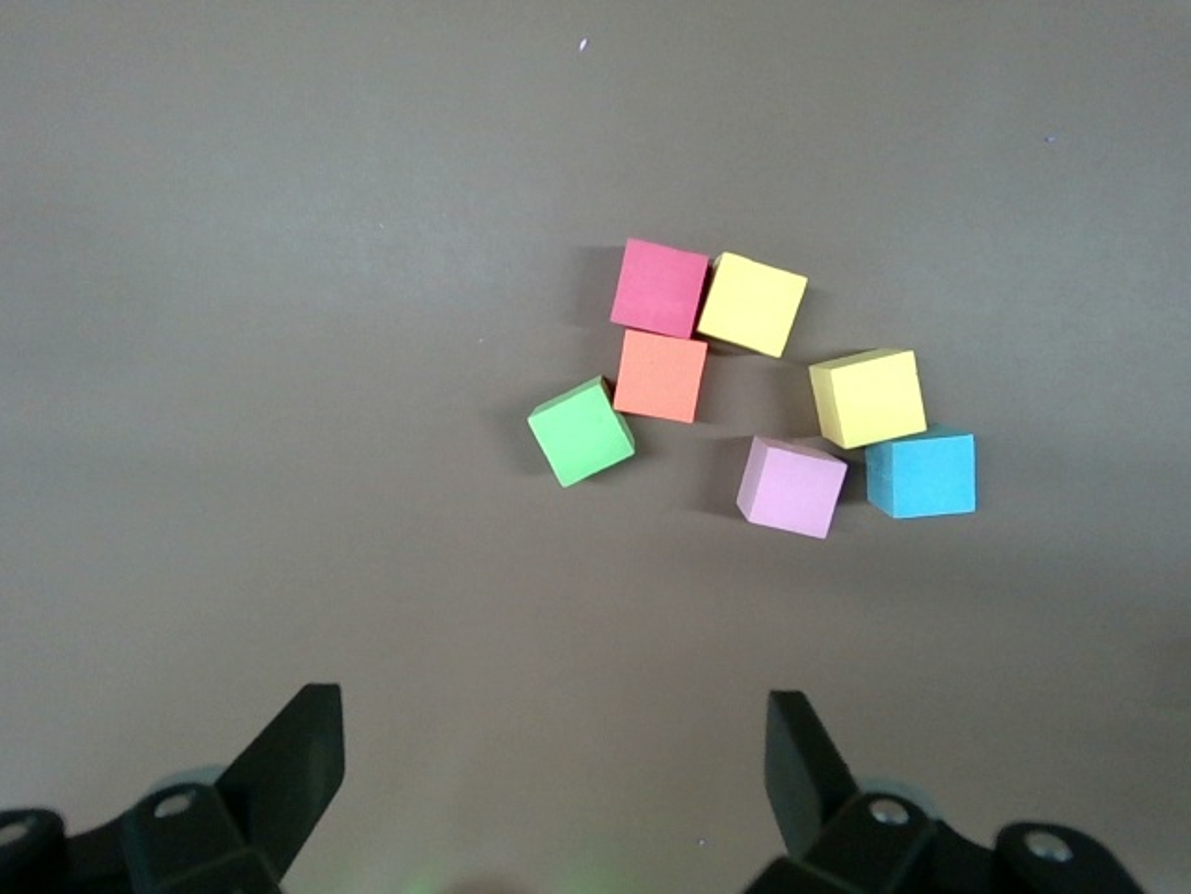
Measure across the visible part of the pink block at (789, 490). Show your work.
Real size ~ 6.5 cm
Opposite edges: (780, 528), (801, 445)
Size in the image = sqrt((801 - 780)**2 + (528 - 445)**2) = 86 px
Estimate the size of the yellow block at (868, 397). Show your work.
Real size ~ 7.6 cm
Opposite edges: (817, 409), (918, 386)
Size in the image = sqrt((918 - 817)**2 + (409 - 386)**2) = 104 px
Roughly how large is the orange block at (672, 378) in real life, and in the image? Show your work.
Real size ~ 6.0 cm
Opposite edges: (620, 369), (701, 383)
Size in the image = sqrt((701 - 620)**2 + (383 - 369)**2) = 82 px
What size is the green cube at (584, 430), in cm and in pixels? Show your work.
Real size ~ 6.3 cm
Opposite edges: (543, 451), (618, 414)
Size in the image = sqrt((618 - 543)**2 + (451 - 414)**2) = 84 px
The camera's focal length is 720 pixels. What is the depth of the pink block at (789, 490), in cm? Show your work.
Distance = focal length * real size / size in the image = 720 * 6.5 / 86 = 54.4 cm
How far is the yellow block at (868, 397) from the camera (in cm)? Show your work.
Distance = focal length * real size / size in the image = 720 * 7.6 / 104 = 52.6 cm
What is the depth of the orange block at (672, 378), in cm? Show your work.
Distance = focal length * real size / size in the image = 720 * 6.0 / 82 = 52.7 cm
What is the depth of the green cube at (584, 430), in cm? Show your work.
Distance = focal length * real size / size in the image = 720 * 6.3 / 84 = 54.0 cm
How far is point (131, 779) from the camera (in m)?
0.674
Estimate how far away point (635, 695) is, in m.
0.639
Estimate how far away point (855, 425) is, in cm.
52.6
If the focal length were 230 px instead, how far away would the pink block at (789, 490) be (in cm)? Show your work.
Distance = focal length * real size / size in the image = 230 * 6.5 / 86 = 17.4 cm
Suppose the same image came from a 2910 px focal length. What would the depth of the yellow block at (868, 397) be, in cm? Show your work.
Distance = focal length * real size / size in the image = 2910 * 7.6 / 104 = 212.7 cm
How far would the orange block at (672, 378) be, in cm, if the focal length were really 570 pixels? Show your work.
Distance = focal length * real size / size in the image = 570 * 6.0 / 82 = 41.7 cm
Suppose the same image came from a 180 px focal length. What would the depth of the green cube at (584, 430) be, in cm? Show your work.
Distance = focal length * real size / size in the image = 180 * 6.3 / 84 = 13.5 cm
